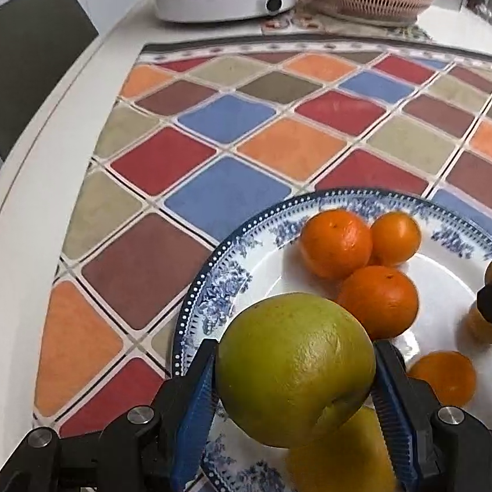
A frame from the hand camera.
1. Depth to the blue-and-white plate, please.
8 in from the camera.
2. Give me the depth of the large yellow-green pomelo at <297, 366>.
Estimated at 3 in.
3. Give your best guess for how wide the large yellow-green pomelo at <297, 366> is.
Probably around 2 in.
